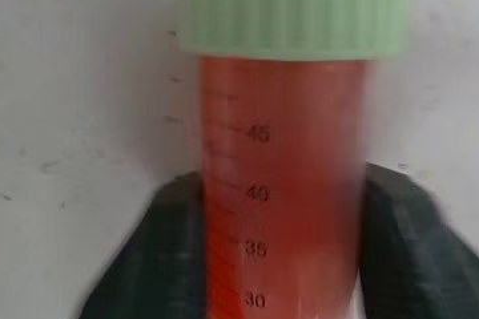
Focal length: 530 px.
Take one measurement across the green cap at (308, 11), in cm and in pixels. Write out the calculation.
Actual size ≈ 3.2 cm
Edges: (185, 11), (405, 11)
Size in the image = 405 - 185 = 220 px
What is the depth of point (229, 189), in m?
0.08
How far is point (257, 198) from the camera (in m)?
0.08
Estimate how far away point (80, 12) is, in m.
0.09
